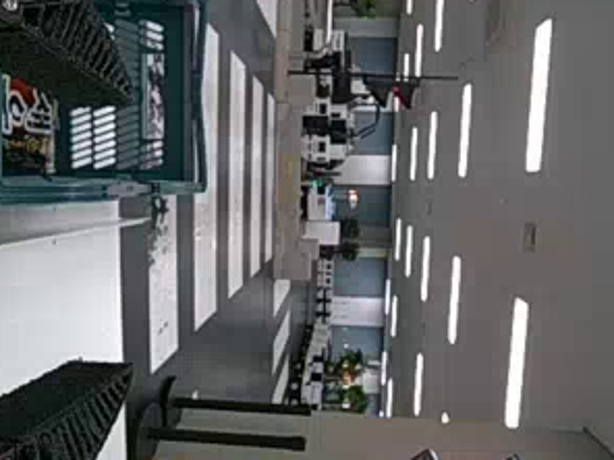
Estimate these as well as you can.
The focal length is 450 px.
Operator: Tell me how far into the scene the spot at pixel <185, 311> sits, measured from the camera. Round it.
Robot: 3.06 m
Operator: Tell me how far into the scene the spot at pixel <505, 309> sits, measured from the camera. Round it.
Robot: 4.52 m
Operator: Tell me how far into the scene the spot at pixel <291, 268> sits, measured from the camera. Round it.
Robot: 6.82 m
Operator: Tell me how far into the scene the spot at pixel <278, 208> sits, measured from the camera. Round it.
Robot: 6.92 m
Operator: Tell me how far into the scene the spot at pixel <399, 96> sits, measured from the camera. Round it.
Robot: 6.36 m
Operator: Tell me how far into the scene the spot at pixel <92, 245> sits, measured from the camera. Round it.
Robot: 0.56 m
